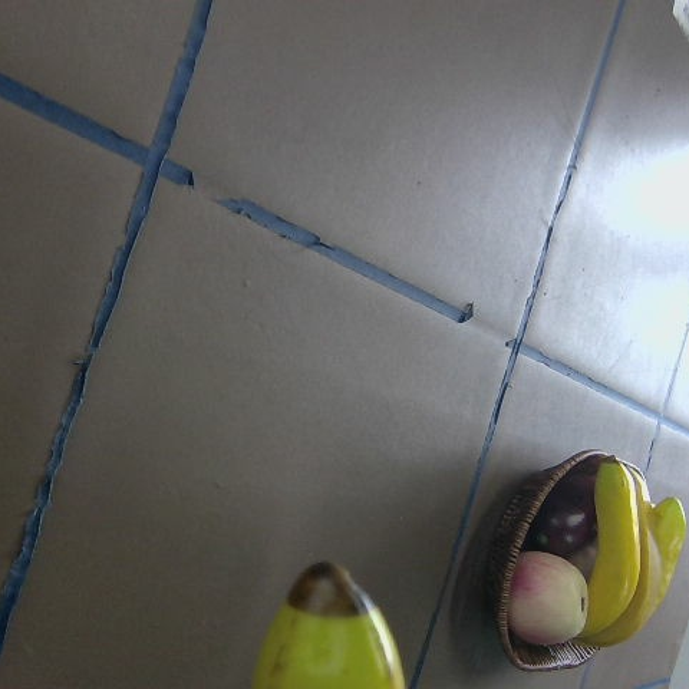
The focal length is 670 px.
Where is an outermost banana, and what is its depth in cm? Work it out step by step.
Position in the image: (615, 577)
Endpoints: (606, 627), (623, 465)
Span in the image = sqrt((623 - 606)**2 + (627 - 465)**2) = 163 px
Actual span ~ 15.2 cm
Distance from the camera = focal length * actual span / span in the image = 670 * 15.2 / 163 = 62.5 cm
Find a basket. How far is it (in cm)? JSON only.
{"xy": [528, 656], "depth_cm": 65.9}
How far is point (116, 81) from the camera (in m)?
0.327
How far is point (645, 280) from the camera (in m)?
0.773
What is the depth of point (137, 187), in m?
0.343
